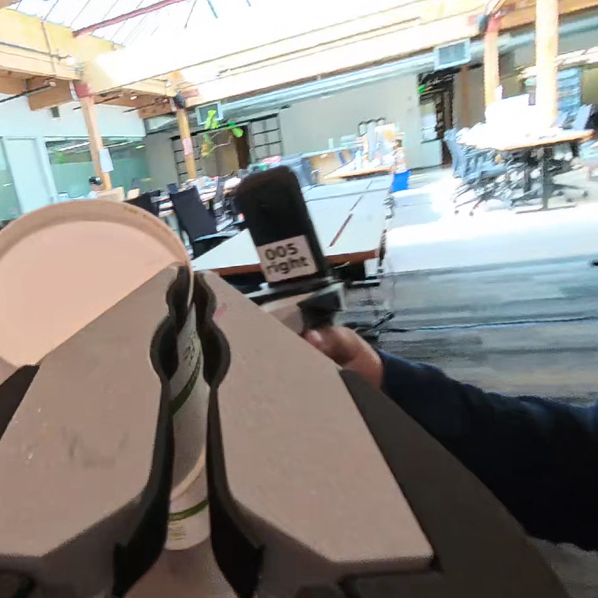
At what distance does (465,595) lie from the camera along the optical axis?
0.212 feet

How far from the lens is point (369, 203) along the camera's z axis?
3294 mm

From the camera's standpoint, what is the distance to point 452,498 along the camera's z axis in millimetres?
77

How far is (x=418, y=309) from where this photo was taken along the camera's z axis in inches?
136.28

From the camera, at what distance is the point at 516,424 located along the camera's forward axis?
0.420 metres

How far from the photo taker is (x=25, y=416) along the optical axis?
0.248 ft
